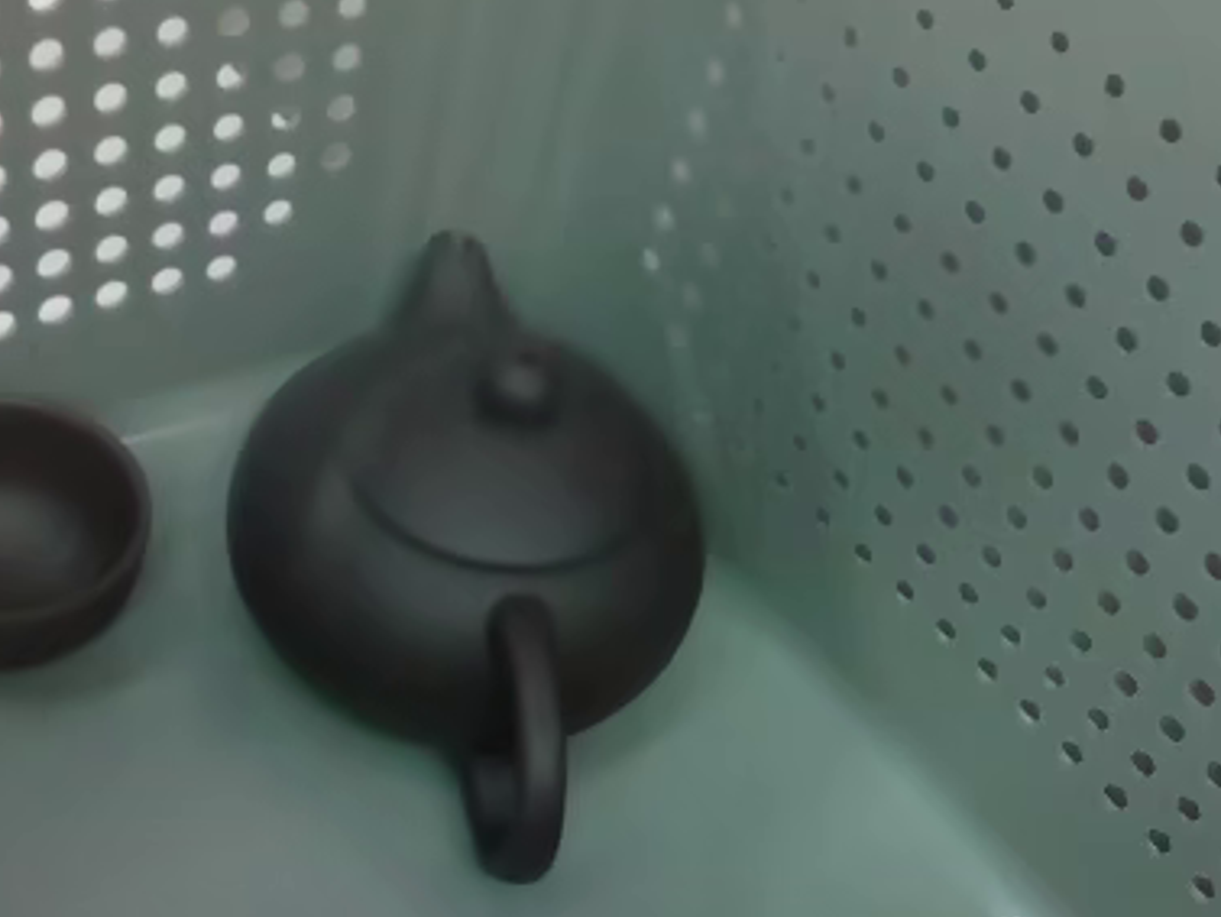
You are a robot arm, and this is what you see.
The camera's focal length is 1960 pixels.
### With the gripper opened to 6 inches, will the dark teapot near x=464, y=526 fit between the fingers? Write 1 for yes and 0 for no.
1

